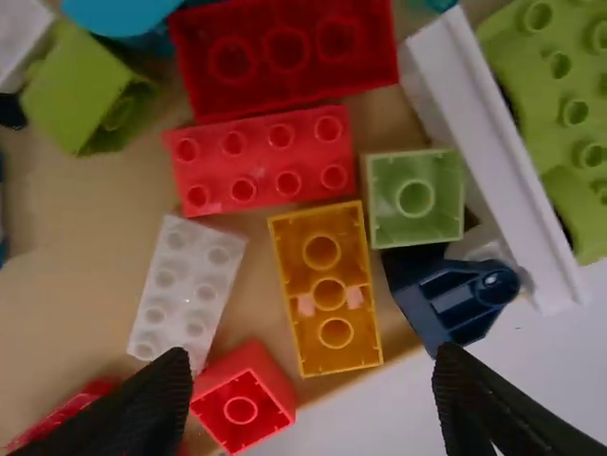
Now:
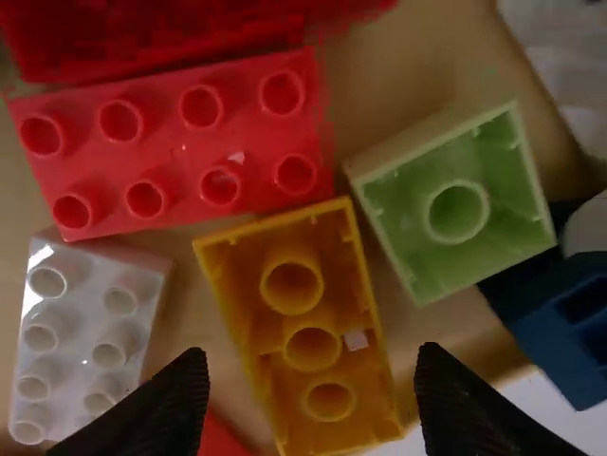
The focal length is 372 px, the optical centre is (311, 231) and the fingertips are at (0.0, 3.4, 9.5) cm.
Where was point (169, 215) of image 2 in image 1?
[256, 200]
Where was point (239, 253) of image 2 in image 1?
[292, 229]
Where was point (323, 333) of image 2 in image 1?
[336, 284]
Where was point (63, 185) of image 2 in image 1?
[194, 180]
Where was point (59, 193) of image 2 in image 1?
[192, 184]
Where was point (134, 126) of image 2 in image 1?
[241, 146]
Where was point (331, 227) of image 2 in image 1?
[348, 217]
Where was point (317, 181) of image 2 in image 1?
[346, 183]
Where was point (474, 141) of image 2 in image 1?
[434, 162]
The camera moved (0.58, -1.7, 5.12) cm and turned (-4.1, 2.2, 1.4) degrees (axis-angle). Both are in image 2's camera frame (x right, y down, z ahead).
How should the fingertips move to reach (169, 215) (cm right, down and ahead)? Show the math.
In image 1: (256, 200)
Lens distortion: small
Corrected for the turn = (256, 200) rotated by (4.1, -2.2, -1.4) degrees = (240, 174)
Disparity in x = 240 − 169 = 71 px
Pixels from centre = 240 − 311 = -71 px
Depth = (focal length × move right − pixels from centre × move ahead) ÷ disparity = (372 × 0.58 − (-71) × 5.12) ÷ 71 = (215.76 − (-363.52)) ÷ 71 = 579.28 ÷ 71 = 8.2 cm
Right of the camera = (x − centre x) × depth ÷ focal length = (169 − 311) × 8.2 ÷ 372 = -3.1 cm
Down from the camera = (y − centre y) × depth ÷ focal length = (215 − 231) × 8.2 ÷ 372 = -0.4 cm
From the fingertips = (right, down, depth) − fingertips = (-3.1, -0.4, 8.2) − (0.0, 3.4, 9.5) = (-3.1, -3.8, -1.3) cm
Is that point where the fingertips would close? no
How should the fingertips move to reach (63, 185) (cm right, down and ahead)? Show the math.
In image 1: (194, 180)
Lens distortion: small
Corrected for the turn = (194, 180) rotated by (4.1, -2.2, -1.4) degrees = (175, 155)
Disparity in x = 175 − 63 = 112 px
Pixels from centre = 175 − 311 = -136 px
Depth = (focal length × move right − pixels from centre × move ahead) ÷ disparity = (372 × 0.58 − (-136) × 5.12) ÷ 112 = (215.76 − (-696.32)) ÷ 112 = 912.08 ÷ 112 = 8.1 cm
Right of the camera = (x − centre x) × depth ÷ focal length = (63 − 311) × 8.1 ÷ 372 = -5.4 cm
Down from the camera = (y − centre y) × depth ÷ focal length = (185 − 231) × 8.1 ÷ 372 = -1.0 cm
From the fingertips = (right, down, depth) − fingertips = (-5.4, -1.0, 8.1) − (0.0, 3.4, 9.5) = (-5.4, -4.4, -1.4) cm
Is that point where the fingertips would close? no
